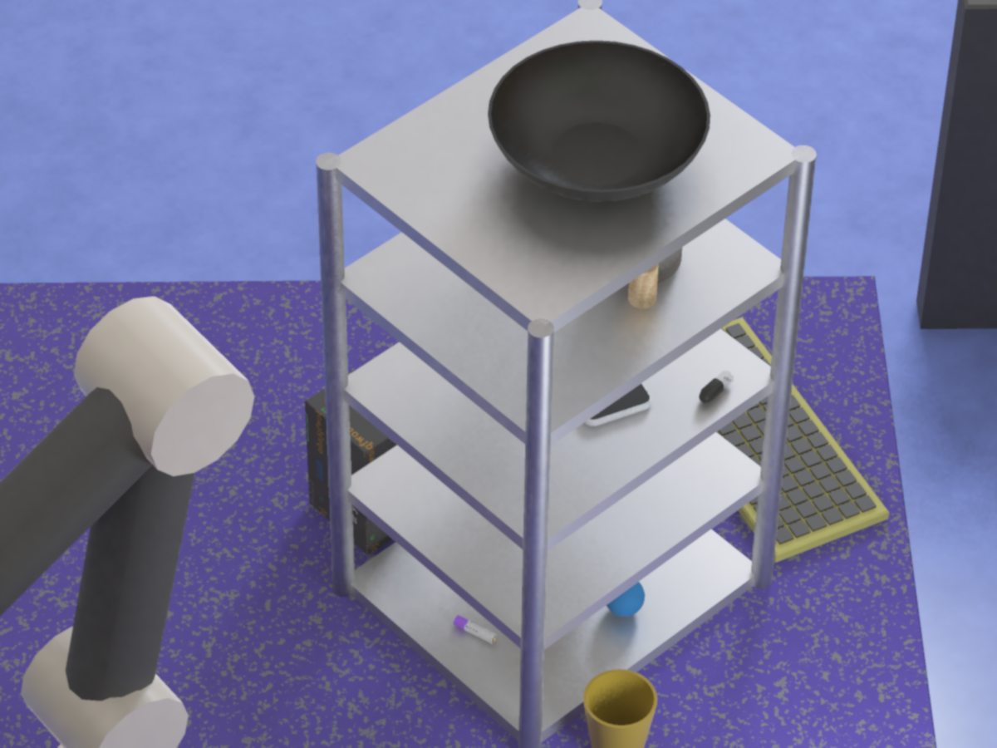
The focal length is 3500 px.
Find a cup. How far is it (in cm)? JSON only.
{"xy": [619, 709], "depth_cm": 330.9}
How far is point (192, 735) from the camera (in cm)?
331.8
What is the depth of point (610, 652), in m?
3.371
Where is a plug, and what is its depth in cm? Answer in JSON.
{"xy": [715, 386], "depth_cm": 320.8}
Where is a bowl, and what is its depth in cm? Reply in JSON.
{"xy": [598, 120], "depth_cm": 305.2}
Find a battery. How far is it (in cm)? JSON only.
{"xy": [475, 629], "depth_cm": 337.6}
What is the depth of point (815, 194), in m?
5.167
